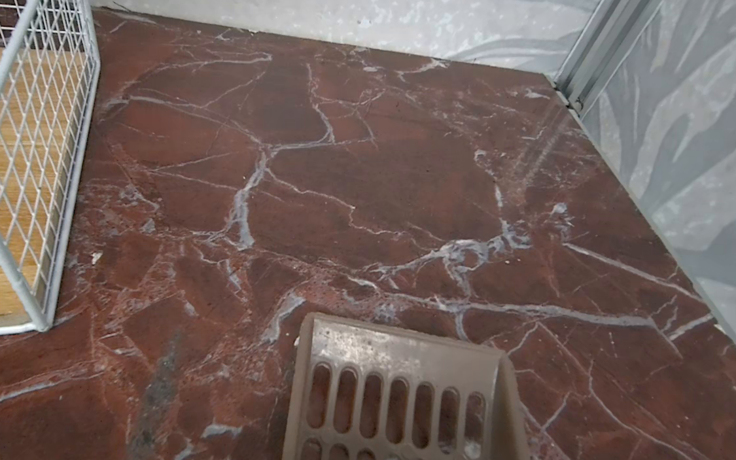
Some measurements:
Which one is less deep in the scene, the spot at (167, 427) or the spot at (429, 315)?
The spot at (167, 427) sits closer.
Compute the norm of the vector from the spot at (670, 107) to the spot at (502, 4).
Just about 166 millimetres.
What distance is the spot at (502, 4) from the camera at?
444 millimetres.
what depth is the spot at (617, 83) at
I'd estimate 468 millimetres.
Any idea how far the spot at (167, 427) is from the spot at (528, 296)?
Straight line: 192 millimetres.
how far is it the spot at (617, 83) to the spot at (429, 315)
They're about 361 millimetres apart.
Which has the larger depth value, the spot at (462, 150) or the spot at (528, 296)?
That would be the spot at (462, 150).
